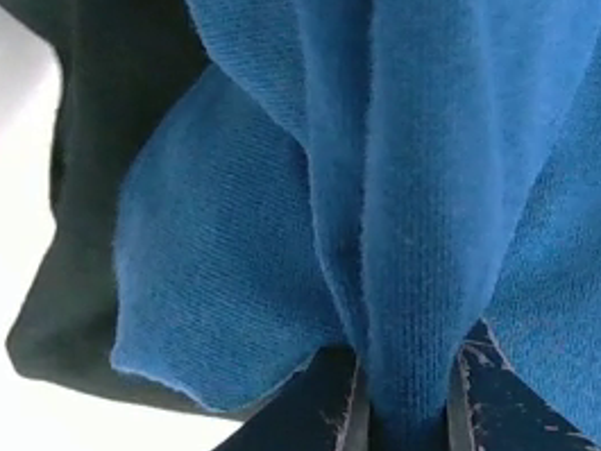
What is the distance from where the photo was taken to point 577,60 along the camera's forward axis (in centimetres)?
12.2

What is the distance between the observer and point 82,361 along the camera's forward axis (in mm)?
209

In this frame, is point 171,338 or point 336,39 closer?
point 336,39

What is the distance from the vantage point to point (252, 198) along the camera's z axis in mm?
138

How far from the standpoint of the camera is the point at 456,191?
102 millimetres

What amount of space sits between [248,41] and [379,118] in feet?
0.090

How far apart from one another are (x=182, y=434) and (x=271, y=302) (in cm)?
15.9

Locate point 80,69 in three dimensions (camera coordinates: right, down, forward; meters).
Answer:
(-0.039, -0.028, 0.167)

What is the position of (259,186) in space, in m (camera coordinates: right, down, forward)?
(-0.006, -0.006, 0.137)

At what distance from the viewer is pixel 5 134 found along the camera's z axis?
0.195 m

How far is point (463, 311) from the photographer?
107 millimetres

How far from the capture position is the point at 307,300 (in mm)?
135

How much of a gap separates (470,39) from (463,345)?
4.0cm

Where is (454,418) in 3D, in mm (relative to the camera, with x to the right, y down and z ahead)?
(16, 21, 94)

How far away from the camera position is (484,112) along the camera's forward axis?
10.2cm

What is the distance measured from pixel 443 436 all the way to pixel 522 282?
1.73 inches

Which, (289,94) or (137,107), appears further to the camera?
(137,107)

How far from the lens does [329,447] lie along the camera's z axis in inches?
3.35

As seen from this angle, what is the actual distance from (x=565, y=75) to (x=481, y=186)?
28 mm

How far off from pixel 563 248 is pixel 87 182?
9.1 centimetres
